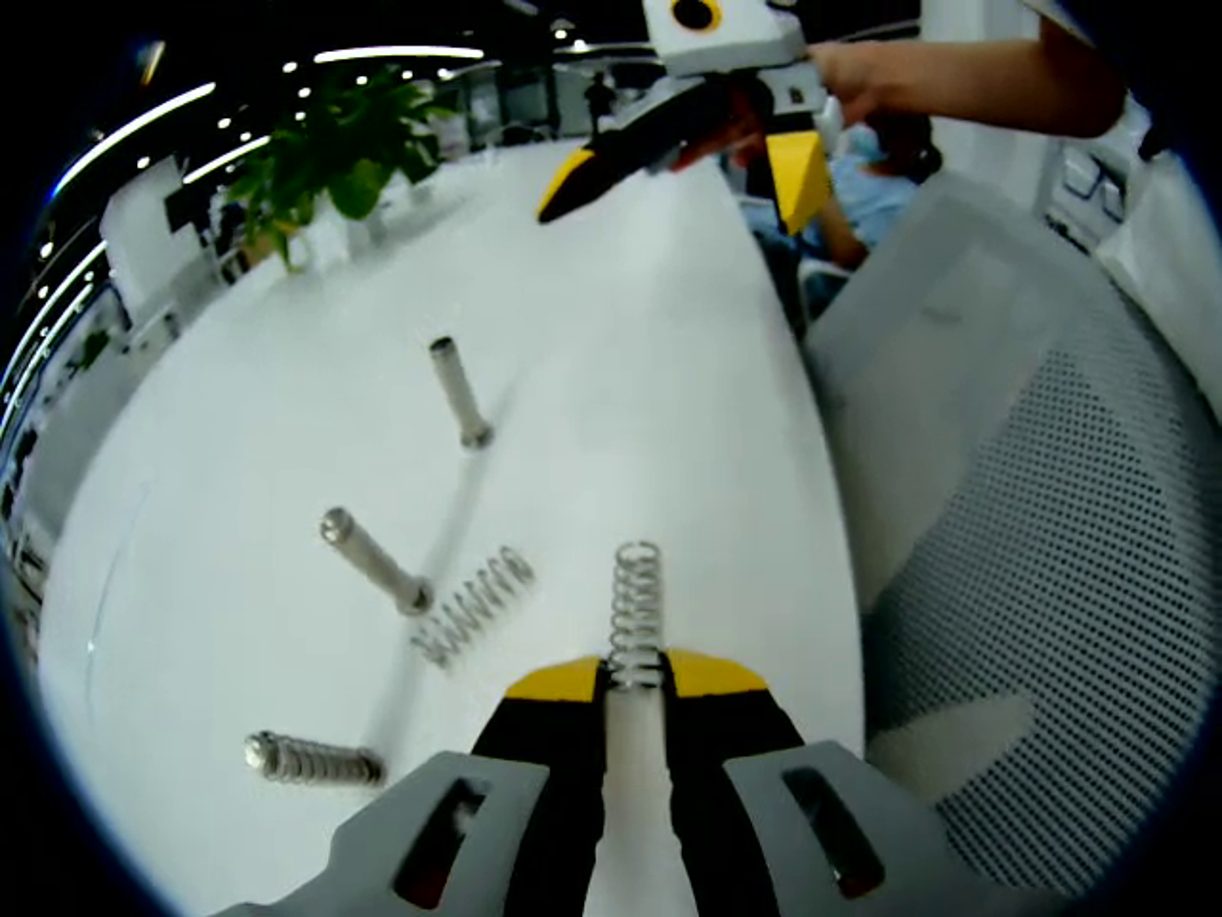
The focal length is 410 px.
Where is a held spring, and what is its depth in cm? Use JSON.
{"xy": [634, 583], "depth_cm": 14.6}
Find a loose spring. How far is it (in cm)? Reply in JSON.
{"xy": [472, 606], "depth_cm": 14.1}
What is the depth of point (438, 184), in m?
0.778
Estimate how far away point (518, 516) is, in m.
0.166
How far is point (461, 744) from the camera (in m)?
0.107
